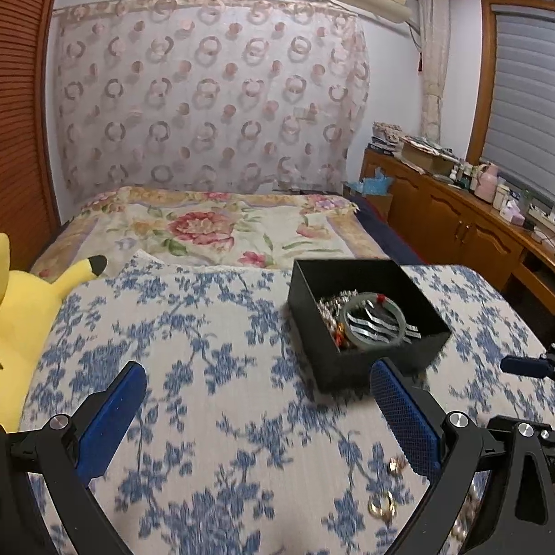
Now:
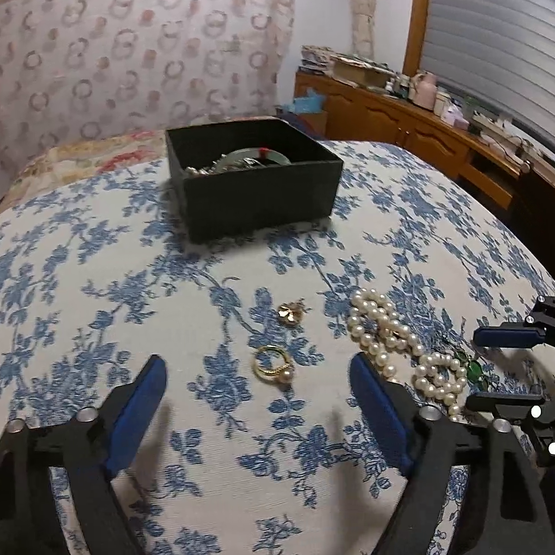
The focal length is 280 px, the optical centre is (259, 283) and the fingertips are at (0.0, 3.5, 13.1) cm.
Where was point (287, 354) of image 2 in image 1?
[391, 496]
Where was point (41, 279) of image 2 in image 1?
[164, 397]
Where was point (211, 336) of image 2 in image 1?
[340, 483]
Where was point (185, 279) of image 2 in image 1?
[317, 431]
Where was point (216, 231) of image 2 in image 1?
[340, 383]
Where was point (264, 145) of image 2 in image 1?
[381, 291]
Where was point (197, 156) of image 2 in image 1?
[319, 288]
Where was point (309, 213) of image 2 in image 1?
[414, 370]
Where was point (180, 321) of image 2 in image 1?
[316, 470]
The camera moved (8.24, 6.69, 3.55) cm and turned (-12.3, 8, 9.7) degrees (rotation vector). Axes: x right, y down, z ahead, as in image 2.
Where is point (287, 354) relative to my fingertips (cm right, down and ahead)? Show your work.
Same point in image 1: (391, 496)
Lens distortion: too large to triangulate
Depth by eye ≈ 15.3 cm
Right of the camera = (x - centre x) * depth / focal length = (287 - 259) * 15.3 / 280 = 1.5 cm
Down from the camera = (y - centre y) * depth / focal length = (354 - 283) * 15.3 / 280 = 3.9 cm
Offset = (right, down, depth) - fingertips = (1.5, 3.9, 15.3) - (0.0, 3.5, 13.1) = (1.5, 0.4, 2.2) cm
If I closed now, would that point be between the fingertips? no
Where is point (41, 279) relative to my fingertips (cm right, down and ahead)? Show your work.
Same point in image 1: (164, 397)
Lens distortion: too large to triangulate
Depth by eye ≈ 17.6 cm
Right of the camera ≈ -17.7 cm
Down from the camera ≈ -0.4 cm
Offset = (right, down, depth) - fingertips = (-17.7, -0.4, 17.6) - (0.0, 3.5, 13.1) = (-17.7, -3.9, 4.5) cm
If I closed now, would that point be between the fingertips? no
